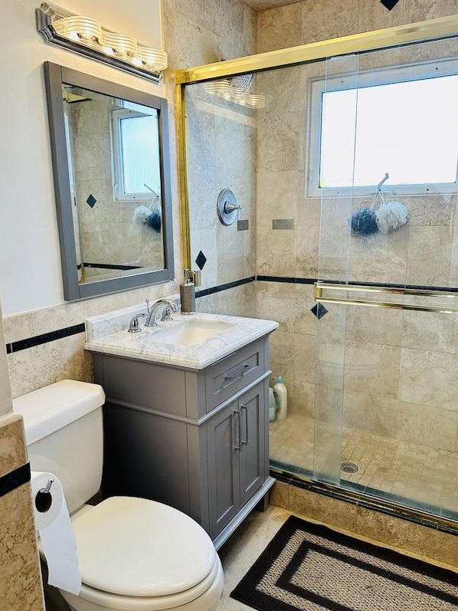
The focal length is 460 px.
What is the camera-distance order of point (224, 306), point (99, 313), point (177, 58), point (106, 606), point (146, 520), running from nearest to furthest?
point (106, 606) < point (146, 520) < point (99, 313) < point (177, 58) < point (224, 306)

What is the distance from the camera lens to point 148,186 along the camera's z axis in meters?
2.17

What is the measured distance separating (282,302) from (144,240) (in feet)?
3.74

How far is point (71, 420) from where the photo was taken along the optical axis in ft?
5.00

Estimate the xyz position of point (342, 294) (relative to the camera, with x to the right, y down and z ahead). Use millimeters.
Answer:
(606, -57, 2464)

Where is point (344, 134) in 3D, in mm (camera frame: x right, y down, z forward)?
(624, -924, 2503)

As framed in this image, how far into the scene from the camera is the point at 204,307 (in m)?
2.58

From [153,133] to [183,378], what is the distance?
1.19 meters

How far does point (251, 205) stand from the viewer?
116 inches

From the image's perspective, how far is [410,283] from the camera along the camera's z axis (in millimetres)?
2583

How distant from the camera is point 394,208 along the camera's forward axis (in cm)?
261

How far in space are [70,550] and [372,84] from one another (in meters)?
2.53

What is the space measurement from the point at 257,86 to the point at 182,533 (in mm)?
2296

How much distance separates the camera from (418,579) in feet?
6.00

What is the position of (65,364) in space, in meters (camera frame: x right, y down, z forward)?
(-0.63, 0.23, 1.79)

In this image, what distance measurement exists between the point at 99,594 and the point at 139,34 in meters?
2.10

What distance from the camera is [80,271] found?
5.99 ft

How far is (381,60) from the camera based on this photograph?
242cm

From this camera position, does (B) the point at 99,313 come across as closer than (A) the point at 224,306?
Yes

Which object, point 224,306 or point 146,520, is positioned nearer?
point 146,520

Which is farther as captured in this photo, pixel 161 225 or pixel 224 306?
pixel 224 306

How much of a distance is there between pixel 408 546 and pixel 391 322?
1.18 metres

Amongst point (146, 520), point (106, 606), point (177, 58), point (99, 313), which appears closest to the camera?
point (106, 606)
